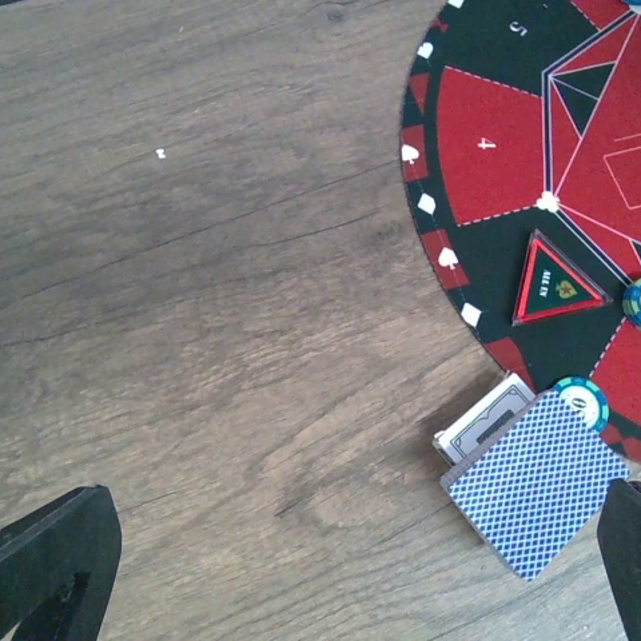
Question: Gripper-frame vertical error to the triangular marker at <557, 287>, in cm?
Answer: Move the gripper 5.3 centimetres down.

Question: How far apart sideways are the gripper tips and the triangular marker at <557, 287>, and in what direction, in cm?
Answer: About 13.4 centimetres right, I think.

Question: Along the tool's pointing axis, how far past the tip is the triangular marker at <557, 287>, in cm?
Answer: 25.6 centimetres from the fingertips.

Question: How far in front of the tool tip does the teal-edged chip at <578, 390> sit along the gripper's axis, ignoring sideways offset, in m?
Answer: 0.212 metres or so.

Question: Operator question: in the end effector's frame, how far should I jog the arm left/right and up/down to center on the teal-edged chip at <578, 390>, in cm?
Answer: Move the gripper 14.1 centimetres right and 10.6 centimetres down.

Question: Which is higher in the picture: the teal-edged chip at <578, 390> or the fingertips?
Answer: In the picture, the teal-edged chip at <578, 390> appears higher than the fingertips.

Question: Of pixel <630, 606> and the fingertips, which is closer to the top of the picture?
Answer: The fingertips are nearer the top of the picture than pixel <630, 606>.

